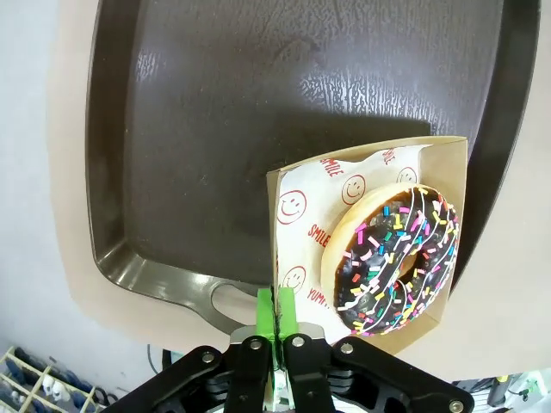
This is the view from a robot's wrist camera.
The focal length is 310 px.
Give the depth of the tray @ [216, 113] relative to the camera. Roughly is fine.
It's 20 centimetres away.
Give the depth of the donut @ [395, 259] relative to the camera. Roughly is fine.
It's 15 centimetres away.
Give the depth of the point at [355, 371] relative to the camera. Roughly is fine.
It's 9 centimetres away.
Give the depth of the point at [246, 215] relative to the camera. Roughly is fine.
It's 23 centimetres away.
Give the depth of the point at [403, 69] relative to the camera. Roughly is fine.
It's 17 centimetres away.
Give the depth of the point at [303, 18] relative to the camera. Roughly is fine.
It's 17 centimetres away.
